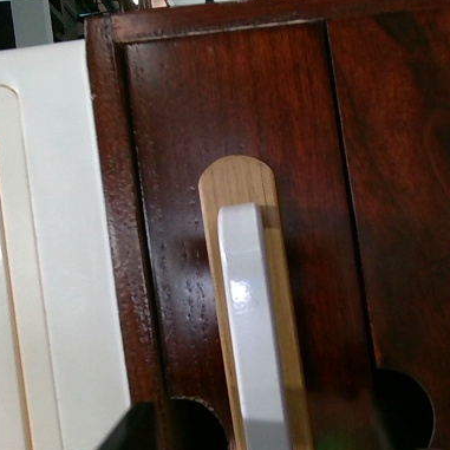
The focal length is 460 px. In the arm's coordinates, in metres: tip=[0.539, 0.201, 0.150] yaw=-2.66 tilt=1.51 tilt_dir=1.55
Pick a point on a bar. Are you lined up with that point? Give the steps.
Bar: pixel (261, 382)
Spot straight below the gripper: (286, 389)
Error right in the picture ≈ -0.003 m
Error up in the picture ≈ 0.021 m
Picture right, in the arm's axes = (cos(yaw), sin(yaw)) = (cos(-2.66), sin(-2.66)) = (-0.886, -0.463)
Picture up, in the arm's axes = (-sin(yaw), cos(yaw)) = (0.463, -0.886)
Move = error right · picture right + error up · picture up = -0.003 · (-0.886, -0.463) + 0.021 · (0.463, -0.886) = (0.012, -0.017) m
New position = tip + move = (0.539, 0.201) + (0.012, -0.017) = (0.551, 0.184) m
Distance to move = √(0.012² + (-0.017)²) = 0.021 m
Lined up (within 0.02 m)? 0.021 ≥ 0.02, so no
